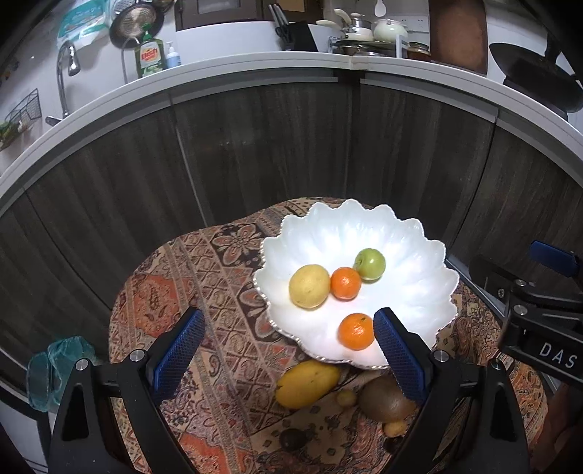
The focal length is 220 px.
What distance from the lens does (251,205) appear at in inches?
22.41

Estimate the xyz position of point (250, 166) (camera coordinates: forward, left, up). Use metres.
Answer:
(0.497, 0.090, 0.191)

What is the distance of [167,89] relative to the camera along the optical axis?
0.295m

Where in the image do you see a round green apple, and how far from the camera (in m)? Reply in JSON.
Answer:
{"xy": [370, 263], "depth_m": 0.308}

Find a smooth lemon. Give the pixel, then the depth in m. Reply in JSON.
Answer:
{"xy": [309, 285], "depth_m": 0.277}

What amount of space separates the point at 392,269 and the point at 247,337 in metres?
0.249

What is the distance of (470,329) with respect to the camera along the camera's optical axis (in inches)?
9.68

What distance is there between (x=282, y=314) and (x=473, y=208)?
41.2 centimetres

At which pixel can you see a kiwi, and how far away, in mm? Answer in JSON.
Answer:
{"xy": [386, 399], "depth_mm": 172}

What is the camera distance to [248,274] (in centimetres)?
36.3

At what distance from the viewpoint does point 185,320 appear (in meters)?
0.092

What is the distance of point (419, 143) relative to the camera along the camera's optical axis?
1.259 feet

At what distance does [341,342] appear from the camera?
25.7 centimetres

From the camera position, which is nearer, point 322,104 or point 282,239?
point 282,239

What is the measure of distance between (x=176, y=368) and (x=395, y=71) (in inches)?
21.88

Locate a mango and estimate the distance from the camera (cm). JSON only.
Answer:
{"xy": [306, 383], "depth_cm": 21.0}

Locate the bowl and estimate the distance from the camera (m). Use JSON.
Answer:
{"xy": [430, 292], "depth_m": 0.277}

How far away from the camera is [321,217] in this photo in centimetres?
37.8

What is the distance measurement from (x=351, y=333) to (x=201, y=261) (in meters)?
0.285

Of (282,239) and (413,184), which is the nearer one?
(282,239)

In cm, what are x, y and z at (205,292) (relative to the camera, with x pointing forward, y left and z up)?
(33.8, 13.3, -7.3)

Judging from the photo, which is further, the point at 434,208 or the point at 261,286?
the point at 434,208

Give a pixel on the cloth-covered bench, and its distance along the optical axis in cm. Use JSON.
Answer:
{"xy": [219, 292], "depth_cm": 33.9}
